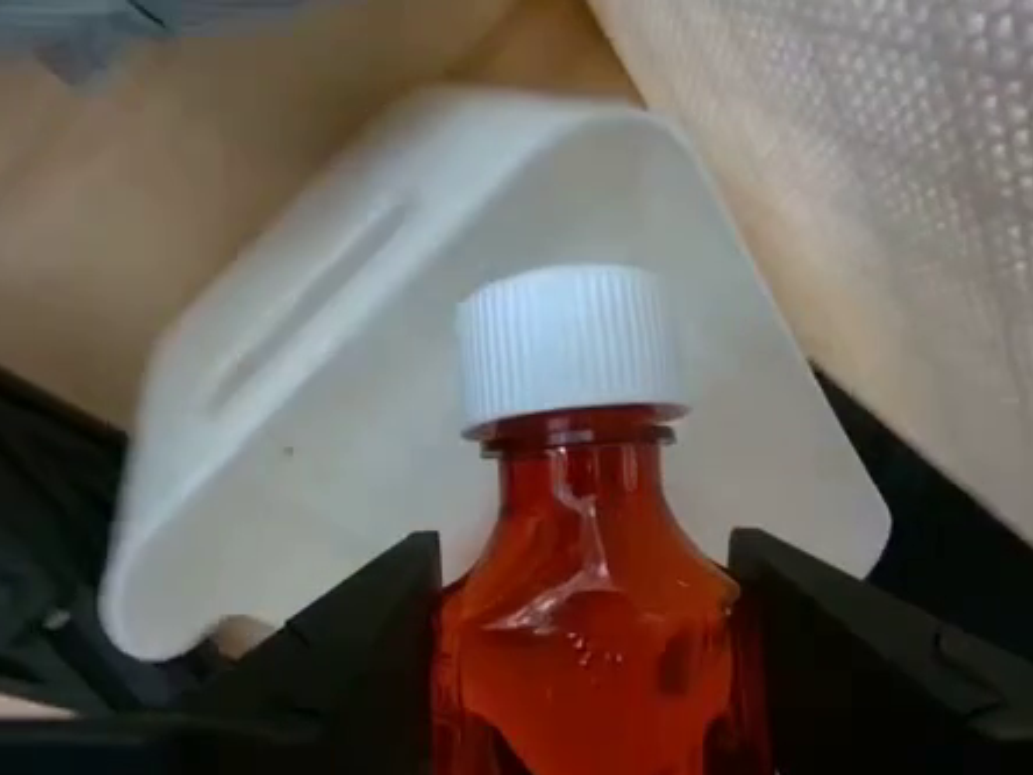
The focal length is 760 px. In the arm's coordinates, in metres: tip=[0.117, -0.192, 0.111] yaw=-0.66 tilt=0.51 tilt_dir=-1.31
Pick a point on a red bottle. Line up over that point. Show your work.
Red bottle: pixel (585, 629)
Going straight down, the gripper lands at: (593, 558)
Gap right in the picture ≈ -0.014 m
Gap up in the picture ≈ 0.016 m (as if seen from straight overhead; perspective puts the point's pixel below the landing spot)
Picture right, in the arm's axes = (cos(yaw), sin(yaw)) = (cos(-0.66), sin(-0.66)) = (0.790, -0.613)
Picture up, in the arm's axes = (-sin(yaw), cos(yaw)) = (0.613, 0.790)
Move = gap right · picture right + gap up · picture up = -0.014 · (0.790, -0.613) + 0.016 · (0.613, 0.790) = (-0.001, 0.021) m
New position = tip + move = (0.117, -0.192) + (-0.001, 0.021) = (0.116, -0.171) m
Distance to move = √((-0.001)² + 0.021²) = 0.021 m
Lined up before moving (within 0.02 m)? 0.021 ≥ 0.02, so no
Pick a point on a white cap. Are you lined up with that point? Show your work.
White cap: pixel (566, 345)
Going straight down, the gripper lands at: (593, 558)
Gap right in the picture ≈ -0.005 m
Gap up in the picture ≈ 0.036 m
Picture right, in the arm's axes = (cos(yaw), sin(yaw)) = (cos(-0.66), sin(-0.66)) = (0.790, -0.613)
Picture up, in the arm's axes = (-sin(yaw), cos(yaw)) = (0.613, 0.790)
Move = gap right · picture right + gap up · picture up = -0.005 · (0.790, -0.613) + 0.036 · (0.613, 0.790) = (0.018, 0.032) m
New position = tip + move = (0.117, -0.192) + (0.018, 0.032) = (0.135, -0.160) m
Distance to move = √(0.018² + 0.032²) = 0.037 m
Lined up (within 0.02 m)? 0.037 ≥ 0.02, so no
